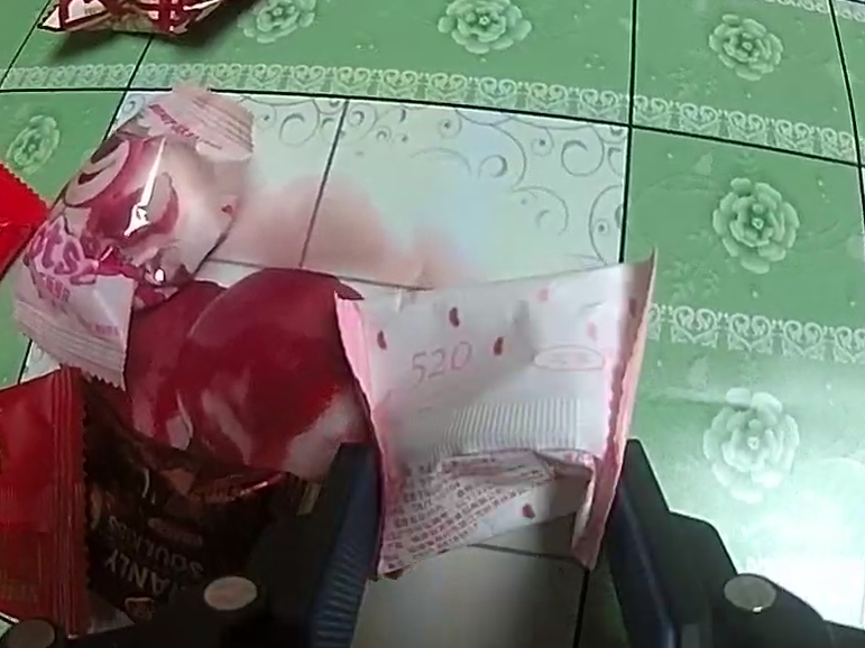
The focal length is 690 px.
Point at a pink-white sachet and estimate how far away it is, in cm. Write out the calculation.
Location: (498, 390)
Endpoints: (493, 282), (524, 525)
Span in pixels = sqrt((524 - 493)^2 + (525 - 282)^2) = 245 px
True span ≈ 4.2 cm
Distance = focal length * true span / span in pixels = 690 * 4.2 / 245 = 11.8 cm
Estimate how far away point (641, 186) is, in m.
0.148
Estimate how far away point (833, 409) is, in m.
0.127
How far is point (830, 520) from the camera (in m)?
0.119
